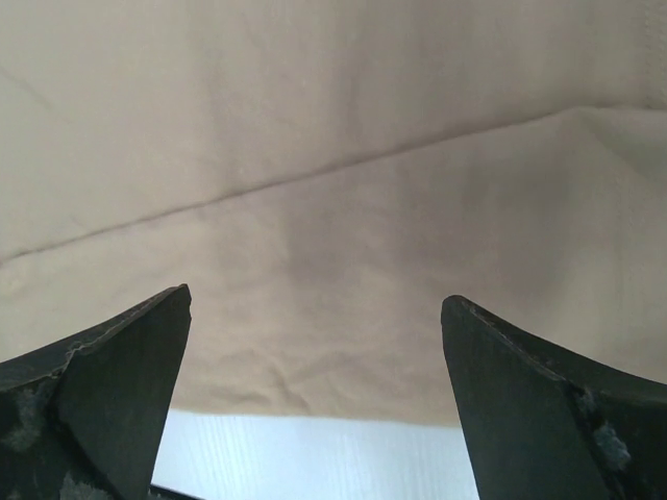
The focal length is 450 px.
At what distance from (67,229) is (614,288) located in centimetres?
29.2

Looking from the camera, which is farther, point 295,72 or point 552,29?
point 295,72

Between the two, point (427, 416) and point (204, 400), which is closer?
point (427, 416)

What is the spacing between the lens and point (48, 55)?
0.794 ft

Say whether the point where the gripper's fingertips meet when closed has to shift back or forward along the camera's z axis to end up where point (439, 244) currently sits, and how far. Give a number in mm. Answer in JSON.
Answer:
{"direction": "forward", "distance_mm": 34}

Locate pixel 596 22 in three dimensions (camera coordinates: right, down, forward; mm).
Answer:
(82, -71, 142)

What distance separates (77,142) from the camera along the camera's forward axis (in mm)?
252

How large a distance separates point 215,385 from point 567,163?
0.21 m

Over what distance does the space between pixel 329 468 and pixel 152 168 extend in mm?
187

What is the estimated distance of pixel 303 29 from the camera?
180 mm

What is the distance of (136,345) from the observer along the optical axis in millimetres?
106

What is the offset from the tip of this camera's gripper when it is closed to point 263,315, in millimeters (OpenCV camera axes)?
(-30, 16, 82)

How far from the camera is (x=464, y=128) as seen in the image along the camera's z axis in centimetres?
16.7

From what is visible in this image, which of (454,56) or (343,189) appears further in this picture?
(343,189)

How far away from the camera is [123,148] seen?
23.9 centimetres

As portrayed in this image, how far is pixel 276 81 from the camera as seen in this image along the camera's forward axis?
0.628 feet

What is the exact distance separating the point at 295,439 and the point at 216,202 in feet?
0.45

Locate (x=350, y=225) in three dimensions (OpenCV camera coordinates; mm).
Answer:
(7, -11, 196)

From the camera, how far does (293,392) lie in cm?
23.8

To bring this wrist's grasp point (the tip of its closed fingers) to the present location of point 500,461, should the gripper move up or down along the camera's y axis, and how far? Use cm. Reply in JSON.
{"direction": "down", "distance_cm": 3.0}

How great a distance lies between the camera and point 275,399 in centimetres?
24.5

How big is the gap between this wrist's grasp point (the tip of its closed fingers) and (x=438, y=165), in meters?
0.07

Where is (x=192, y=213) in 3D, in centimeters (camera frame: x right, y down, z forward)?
(-7.3, -1.9, 23.1)

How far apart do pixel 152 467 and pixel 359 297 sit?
11.2 centimetres

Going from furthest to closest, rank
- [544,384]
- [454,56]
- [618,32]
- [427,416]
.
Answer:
[427,416] → [454,56] → [618,32] → [544,384]

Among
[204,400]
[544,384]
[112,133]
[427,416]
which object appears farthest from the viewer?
[204,400]

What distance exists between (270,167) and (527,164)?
107mm
